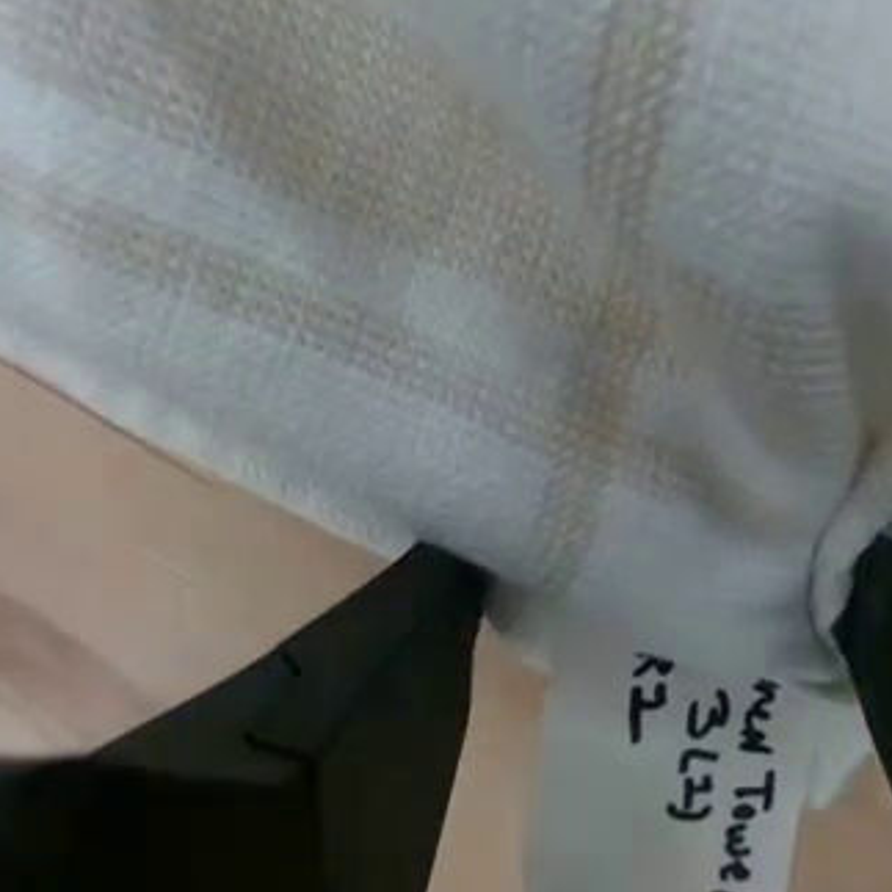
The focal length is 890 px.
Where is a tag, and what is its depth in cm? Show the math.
Pixel: (677, 744)
Edges: (538, 774), (798, 812)
Apparent size = sqrt((798 - 538)**2 + (812 - 774)**2) = 263 px
True size ~ 3.4 cm
Distance = focal length * true size / apparent size = 890 * 3.4 / 263 = 11.5 cm
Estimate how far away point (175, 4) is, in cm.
8.4
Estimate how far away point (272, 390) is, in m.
0.10
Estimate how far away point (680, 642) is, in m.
0.11
